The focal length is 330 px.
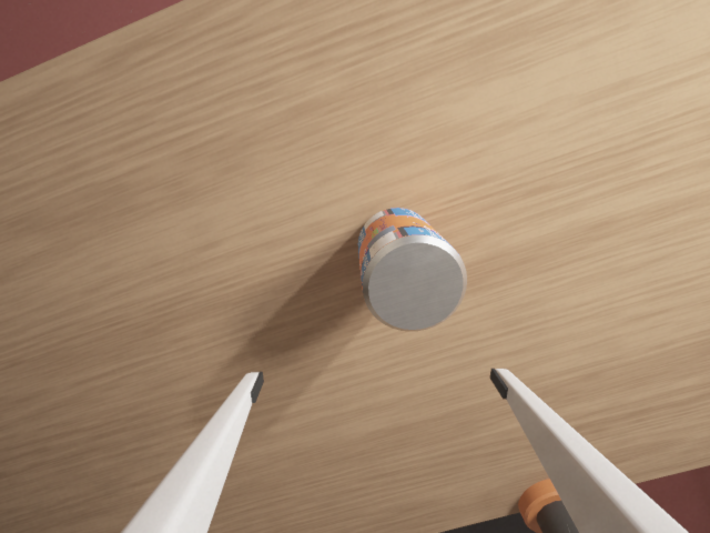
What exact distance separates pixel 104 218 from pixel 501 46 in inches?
15.39

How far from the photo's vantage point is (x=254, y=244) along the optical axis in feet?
1.073

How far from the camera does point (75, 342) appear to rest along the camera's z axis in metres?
0.361

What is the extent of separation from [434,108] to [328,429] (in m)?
0.381

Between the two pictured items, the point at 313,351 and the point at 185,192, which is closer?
the point at 185,192

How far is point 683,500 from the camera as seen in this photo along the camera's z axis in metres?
1.845

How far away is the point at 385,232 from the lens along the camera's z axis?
0.244 metres

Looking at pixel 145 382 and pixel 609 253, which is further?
pixel 145 382

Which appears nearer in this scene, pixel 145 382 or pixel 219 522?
pixel 145 382

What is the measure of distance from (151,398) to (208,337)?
0.116 metres

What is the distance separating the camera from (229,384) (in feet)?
1.265

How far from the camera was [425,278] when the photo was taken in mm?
224

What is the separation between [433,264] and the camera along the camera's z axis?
8.69 inches

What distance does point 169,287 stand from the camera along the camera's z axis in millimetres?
341

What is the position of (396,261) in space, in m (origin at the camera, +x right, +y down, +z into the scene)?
(0.028, -0.003, 0.219)

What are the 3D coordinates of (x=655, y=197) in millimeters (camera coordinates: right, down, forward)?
(293, -68, 319)

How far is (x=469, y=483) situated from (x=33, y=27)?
1659 millimetres
